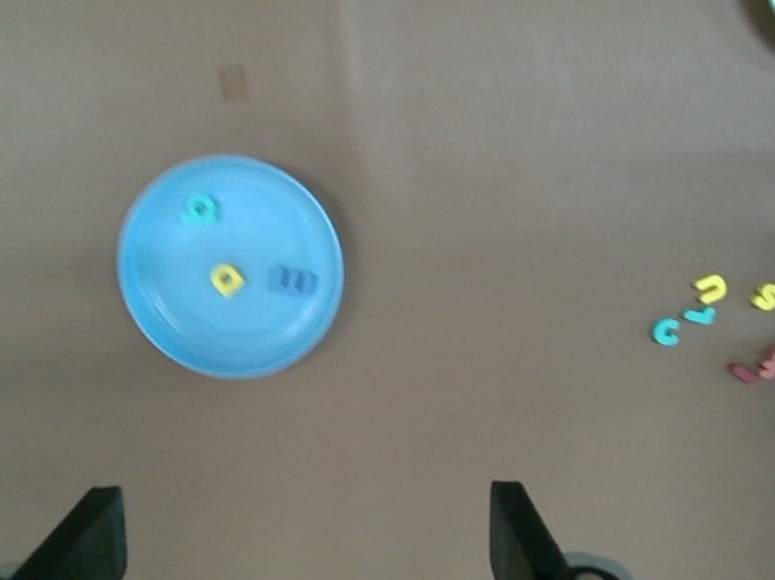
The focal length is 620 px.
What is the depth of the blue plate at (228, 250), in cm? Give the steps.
Actual size: about 19.7 cm
Edges: (118, 266), (342, 266)
Apparent size = 342 - 118 = 224 px
Depth = focal length * actual size / apparent size = 620 * 19.7 / 224 = 54.5 cm
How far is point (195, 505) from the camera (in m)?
0.613
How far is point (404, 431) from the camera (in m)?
0.599
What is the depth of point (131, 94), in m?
0.543
